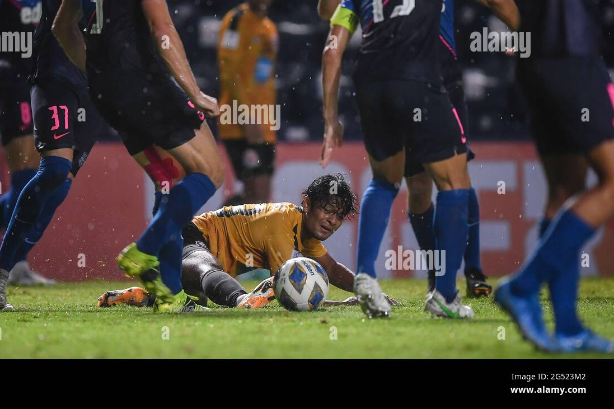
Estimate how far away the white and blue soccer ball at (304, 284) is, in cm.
840.6
